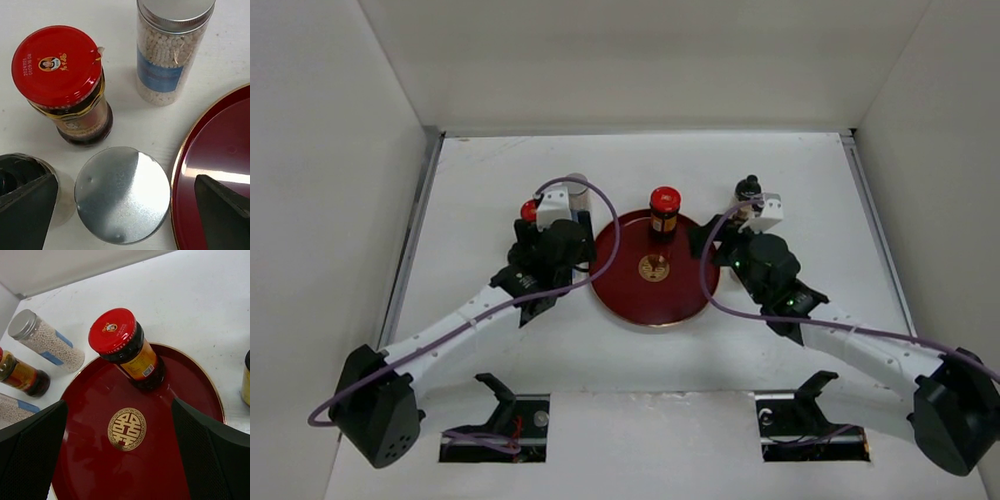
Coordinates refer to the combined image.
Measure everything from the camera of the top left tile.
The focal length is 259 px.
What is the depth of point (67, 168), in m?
0.306
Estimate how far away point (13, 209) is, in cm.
9.9
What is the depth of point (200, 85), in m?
0.330
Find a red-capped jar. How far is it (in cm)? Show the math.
Position in the image: (58, 82)
Endpoints: (20, 92), (104, 80)
Size in pixels = √((104 − 20)² + (92 − 80)²) = 85 px
Physical size ≈ 6.2 cm
Distance = focal length × physical size ÷ size in pixels = 259 × 6.2 ÷ 85 = 18.9 cm
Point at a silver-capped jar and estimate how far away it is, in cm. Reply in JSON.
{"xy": [122, 195], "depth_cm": 15.3}
